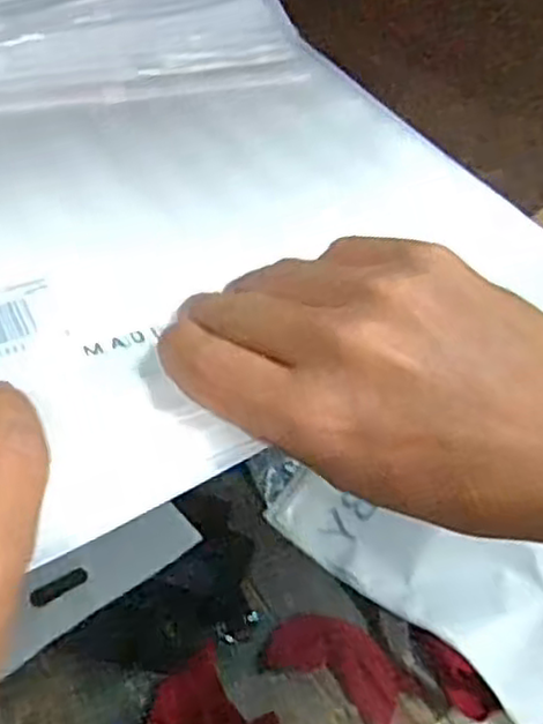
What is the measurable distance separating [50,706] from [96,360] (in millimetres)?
704

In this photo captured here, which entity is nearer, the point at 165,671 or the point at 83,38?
the point at 83,38

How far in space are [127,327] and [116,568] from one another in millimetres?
724

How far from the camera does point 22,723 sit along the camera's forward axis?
831mm

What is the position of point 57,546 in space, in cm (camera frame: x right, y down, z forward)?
(-6.0, 5.1, 21.8)

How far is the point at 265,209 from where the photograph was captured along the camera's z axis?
1.181 ft

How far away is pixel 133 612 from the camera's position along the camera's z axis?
931mm

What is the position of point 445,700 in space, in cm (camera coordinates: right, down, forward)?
(18.6, 37.0, 94.3)

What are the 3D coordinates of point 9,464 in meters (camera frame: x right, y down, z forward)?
(-0.072, 0.028, 0.212)

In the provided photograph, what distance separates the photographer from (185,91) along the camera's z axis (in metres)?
0.417

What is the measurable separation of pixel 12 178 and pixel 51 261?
2.51 inches

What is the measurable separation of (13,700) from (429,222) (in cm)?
72.2

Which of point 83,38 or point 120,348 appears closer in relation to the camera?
point 120,348

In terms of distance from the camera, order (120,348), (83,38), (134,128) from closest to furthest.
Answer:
(120,348), (134,128), (83,38)

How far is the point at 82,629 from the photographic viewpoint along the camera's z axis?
91.0cm

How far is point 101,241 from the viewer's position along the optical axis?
326 millimetres

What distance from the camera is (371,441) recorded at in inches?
8.83

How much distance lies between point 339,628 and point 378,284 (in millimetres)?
798

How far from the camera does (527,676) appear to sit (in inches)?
38.49

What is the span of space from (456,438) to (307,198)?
17.9 centimetres

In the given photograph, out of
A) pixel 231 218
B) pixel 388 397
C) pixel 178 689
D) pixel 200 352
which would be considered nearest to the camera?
pixel 388 397

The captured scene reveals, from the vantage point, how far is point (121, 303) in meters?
0.299
